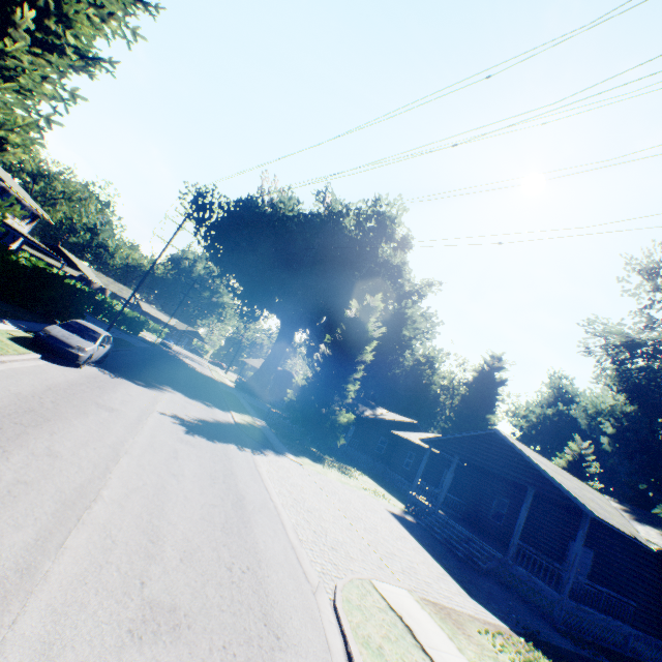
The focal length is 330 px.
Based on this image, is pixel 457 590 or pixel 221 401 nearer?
pixel 457 590

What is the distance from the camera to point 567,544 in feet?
58.6

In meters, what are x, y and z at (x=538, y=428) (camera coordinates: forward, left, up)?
(58.75, -36.81, -17.35)

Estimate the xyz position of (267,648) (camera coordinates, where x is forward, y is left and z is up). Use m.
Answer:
(4.50, 0.87, -4.31)

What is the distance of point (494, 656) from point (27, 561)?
9684 millimetres

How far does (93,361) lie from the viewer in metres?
15.4

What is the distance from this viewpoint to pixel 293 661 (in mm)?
4516

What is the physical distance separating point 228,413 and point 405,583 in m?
16.3

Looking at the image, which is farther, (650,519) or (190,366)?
(190,366)

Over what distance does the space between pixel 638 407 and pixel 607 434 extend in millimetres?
5021

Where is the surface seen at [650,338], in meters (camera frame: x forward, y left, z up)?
(24.50, -23.62, -0.57)

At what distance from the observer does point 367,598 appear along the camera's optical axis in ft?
23.2

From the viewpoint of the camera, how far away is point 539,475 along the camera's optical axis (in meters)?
16.0

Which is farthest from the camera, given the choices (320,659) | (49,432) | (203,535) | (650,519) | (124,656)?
(650,519)

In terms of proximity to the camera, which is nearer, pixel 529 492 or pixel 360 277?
pixel 529 492

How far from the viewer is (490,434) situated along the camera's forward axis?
19.4m

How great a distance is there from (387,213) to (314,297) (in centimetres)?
2186

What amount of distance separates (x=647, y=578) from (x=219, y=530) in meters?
19.8

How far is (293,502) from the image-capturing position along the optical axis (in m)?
11.0

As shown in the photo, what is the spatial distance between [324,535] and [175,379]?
65.7 ft

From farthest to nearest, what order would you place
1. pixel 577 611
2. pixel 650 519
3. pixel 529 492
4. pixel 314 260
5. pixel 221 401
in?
pixel 314 260 > pixel 221 401 > pixel 650 519 > pixel 529 492 > pixel 577 611

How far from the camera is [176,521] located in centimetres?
632

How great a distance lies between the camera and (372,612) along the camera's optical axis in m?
6.59
